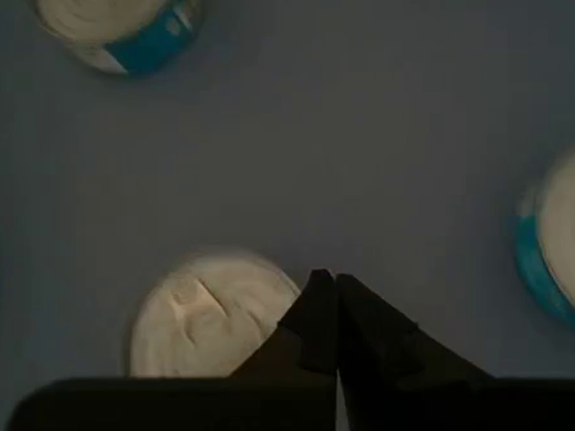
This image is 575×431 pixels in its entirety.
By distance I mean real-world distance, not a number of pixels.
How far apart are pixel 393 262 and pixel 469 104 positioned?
0.09 m

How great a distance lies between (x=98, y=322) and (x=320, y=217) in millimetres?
127

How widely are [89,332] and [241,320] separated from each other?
0.312 feet

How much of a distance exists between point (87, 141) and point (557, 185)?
23.6cm

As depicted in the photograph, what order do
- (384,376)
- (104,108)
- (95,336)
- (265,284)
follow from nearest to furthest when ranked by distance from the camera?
(384,376) → (265,284) → (95,336) → (104,108)

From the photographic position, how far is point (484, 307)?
7.39 inches

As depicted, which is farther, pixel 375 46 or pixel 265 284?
pixel 375 46

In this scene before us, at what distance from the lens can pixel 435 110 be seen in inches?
8.23

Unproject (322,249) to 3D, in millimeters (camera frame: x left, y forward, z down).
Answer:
(-18, 205, 17)

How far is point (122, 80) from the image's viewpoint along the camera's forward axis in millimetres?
243

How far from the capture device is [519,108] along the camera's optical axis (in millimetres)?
202

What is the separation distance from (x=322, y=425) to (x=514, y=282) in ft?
0.60

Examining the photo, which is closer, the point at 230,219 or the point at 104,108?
the point at 230,219

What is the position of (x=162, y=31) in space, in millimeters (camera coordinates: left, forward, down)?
(64, 217, -95)

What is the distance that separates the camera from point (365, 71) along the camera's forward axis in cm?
21.9

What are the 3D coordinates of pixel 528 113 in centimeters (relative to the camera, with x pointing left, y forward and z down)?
(-11.9, 20.1, -5.1)

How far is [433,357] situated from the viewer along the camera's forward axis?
63 mm

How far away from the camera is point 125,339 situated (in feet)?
0.70

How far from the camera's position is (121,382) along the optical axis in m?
0.04

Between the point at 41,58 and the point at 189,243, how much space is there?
0.491 ft

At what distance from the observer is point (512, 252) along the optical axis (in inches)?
7.48

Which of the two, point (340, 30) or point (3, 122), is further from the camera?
point (3, 122)

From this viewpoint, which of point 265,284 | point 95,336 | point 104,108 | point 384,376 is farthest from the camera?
point 104,108
